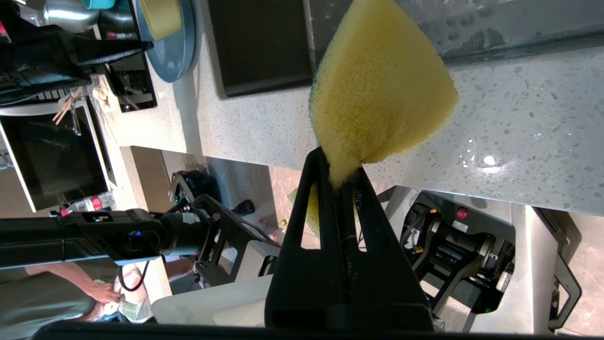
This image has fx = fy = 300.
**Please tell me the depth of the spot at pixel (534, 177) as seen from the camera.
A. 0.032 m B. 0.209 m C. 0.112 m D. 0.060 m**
B

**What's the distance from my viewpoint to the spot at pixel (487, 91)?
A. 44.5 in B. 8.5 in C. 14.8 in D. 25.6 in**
B

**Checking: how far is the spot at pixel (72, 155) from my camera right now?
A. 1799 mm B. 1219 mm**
B

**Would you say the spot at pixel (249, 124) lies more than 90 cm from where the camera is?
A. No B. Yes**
A

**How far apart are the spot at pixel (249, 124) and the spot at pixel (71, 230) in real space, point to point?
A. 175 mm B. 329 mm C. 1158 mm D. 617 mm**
B

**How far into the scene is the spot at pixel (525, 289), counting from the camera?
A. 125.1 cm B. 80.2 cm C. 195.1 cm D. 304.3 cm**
B

